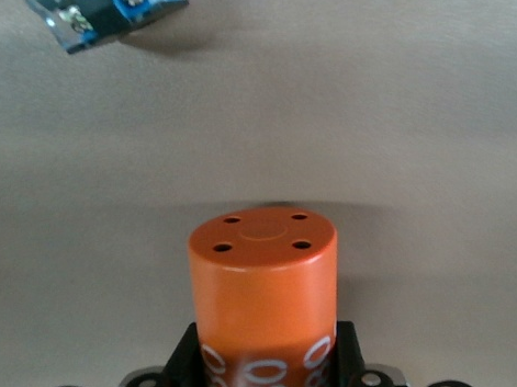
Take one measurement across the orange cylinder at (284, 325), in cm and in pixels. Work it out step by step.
Actual span ≈ 4.1 cm
Edge pixels: (198, 325), (335, 325)
Span in the image = 335 − 198 = 137 px
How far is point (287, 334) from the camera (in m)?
0.116
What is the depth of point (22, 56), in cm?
14.5
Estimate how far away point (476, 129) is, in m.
0.149
